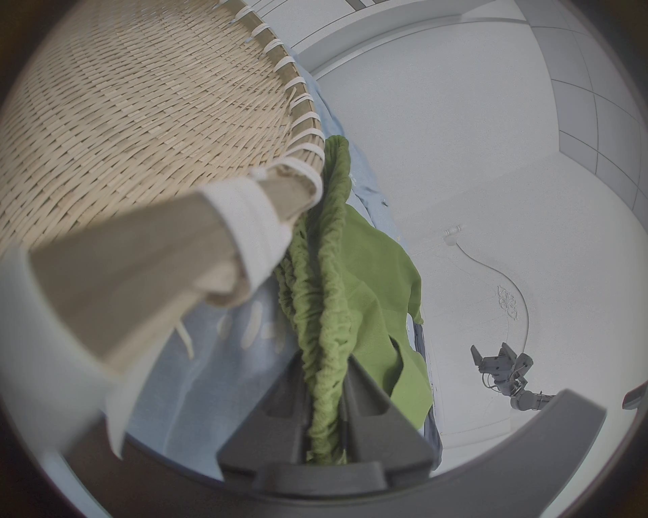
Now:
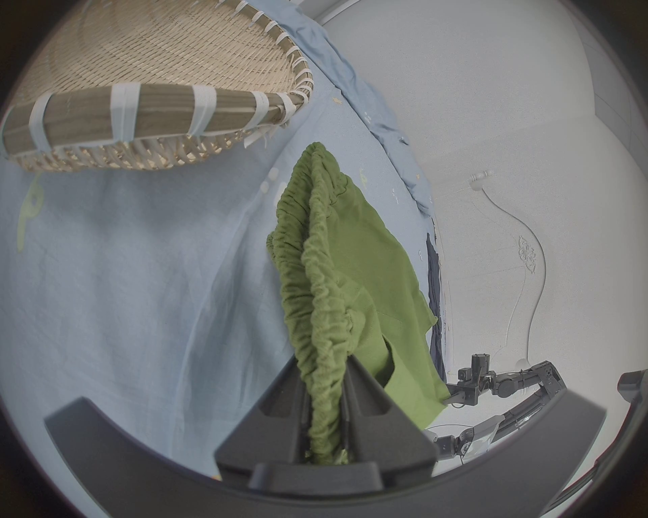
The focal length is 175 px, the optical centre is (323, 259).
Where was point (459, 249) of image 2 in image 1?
[438, 306]
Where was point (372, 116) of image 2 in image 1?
[358, 178]
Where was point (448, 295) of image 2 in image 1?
[431, 354]
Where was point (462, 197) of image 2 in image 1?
[437, 253]
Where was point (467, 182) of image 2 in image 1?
[440, 238]
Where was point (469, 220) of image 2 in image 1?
[446, 276]
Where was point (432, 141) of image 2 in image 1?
[405, 200]
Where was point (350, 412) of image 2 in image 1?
on the gripper
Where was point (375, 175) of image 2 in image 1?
hidden
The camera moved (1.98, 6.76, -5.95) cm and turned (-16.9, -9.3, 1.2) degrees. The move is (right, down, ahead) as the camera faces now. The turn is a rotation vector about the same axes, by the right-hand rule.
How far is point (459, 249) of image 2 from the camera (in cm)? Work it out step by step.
In image 1: (438, 306)
Lens distortion: too large to triangulate
Depth by eye: about 93.3 cm
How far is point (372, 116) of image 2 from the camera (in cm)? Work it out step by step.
In image 1: (358, 178)
Lens distortion: too large to triangulate
Depth by eye: about 46.7 cm
